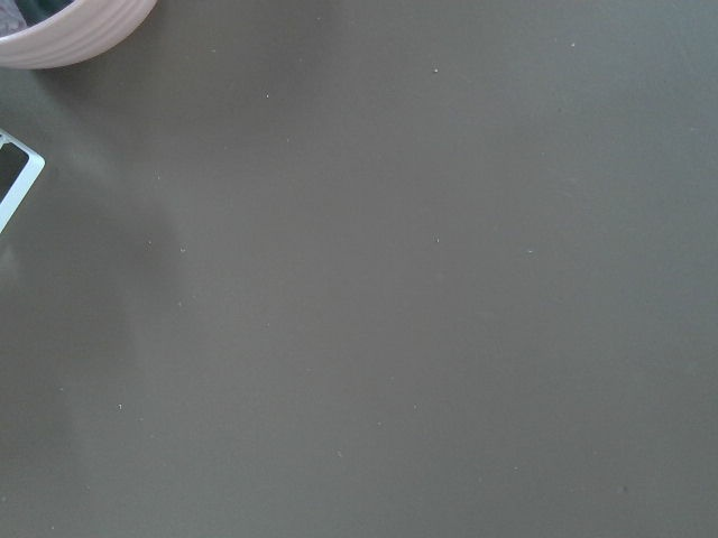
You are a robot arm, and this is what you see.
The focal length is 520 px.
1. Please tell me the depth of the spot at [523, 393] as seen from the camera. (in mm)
329 millimeters.
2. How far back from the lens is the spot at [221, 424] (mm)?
341 millimeters.
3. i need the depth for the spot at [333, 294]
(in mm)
340 millimeters.
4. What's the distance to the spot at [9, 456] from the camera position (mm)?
351 millimeters.
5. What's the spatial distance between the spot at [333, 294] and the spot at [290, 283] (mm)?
30 millimeters.
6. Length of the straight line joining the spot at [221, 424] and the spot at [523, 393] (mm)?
195 millimeters.
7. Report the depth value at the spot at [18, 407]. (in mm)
352 millimeters.
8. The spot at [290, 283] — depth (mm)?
342 millimeters.
